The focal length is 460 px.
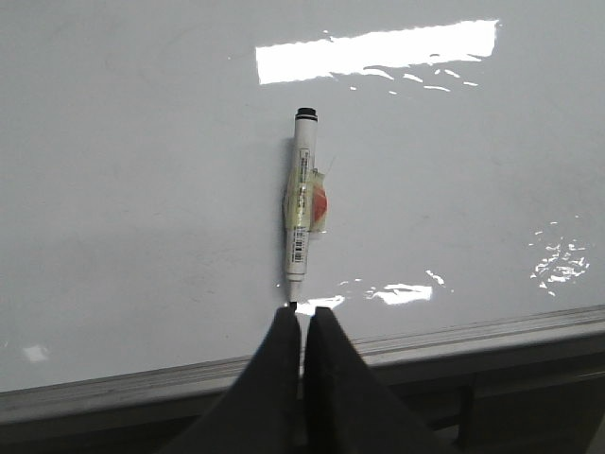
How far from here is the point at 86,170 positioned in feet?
1.046

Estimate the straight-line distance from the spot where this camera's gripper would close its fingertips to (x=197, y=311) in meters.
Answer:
0.212

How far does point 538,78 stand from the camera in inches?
14.32

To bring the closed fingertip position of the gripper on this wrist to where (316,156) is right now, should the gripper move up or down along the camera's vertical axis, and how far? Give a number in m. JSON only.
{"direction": "up", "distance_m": 0.070}

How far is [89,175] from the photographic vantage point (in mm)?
319

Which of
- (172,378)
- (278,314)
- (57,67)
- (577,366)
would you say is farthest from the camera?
(577,366)

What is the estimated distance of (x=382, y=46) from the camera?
355 mm

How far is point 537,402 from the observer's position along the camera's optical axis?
0.453m

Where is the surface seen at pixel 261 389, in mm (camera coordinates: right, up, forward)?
(-7, -30, 76)

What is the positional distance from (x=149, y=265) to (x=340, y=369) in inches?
10.07

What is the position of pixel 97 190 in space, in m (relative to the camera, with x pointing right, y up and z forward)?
(-0.139, 0.012, 0.318)

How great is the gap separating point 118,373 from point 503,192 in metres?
0.295

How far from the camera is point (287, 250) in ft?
1.013

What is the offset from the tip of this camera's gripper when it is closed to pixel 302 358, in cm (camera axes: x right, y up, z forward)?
(0.0, -2.3, 5.9)

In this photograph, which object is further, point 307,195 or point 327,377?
point 307,195

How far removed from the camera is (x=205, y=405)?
310 millimetres

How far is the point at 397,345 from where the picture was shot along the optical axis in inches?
12.65

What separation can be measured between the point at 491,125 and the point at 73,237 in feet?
1.013

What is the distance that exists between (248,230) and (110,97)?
133 millimetres

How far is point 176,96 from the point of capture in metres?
0.333

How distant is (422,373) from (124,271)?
219mm

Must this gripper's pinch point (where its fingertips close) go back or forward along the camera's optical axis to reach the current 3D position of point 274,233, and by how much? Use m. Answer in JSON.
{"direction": "forward", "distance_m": 0.210}

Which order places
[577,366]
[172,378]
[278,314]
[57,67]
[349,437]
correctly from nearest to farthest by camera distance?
[349,437]
[278,314]
[172,378]
[57,67]
[577,366]

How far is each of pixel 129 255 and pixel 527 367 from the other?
1.152 ft

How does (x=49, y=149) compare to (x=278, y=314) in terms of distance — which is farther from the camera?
(x=49, y=149)

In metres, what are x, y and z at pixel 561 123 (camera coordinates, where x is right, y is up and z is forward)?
(0.197, 0.065, 0.361)
